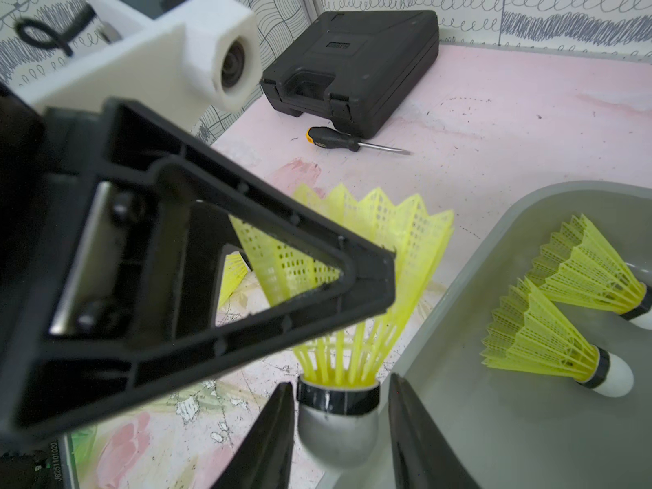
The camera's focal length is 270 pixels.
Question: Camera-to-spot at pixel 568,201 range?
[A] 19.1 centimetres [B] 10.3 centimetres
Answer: A

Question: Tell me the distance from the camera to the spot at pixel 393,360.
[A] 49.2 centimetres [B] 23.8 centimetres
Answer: B

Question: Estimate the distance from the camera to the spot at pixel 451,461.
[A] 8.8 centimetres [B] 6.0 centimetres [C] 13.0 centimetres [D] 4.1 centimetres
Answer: B

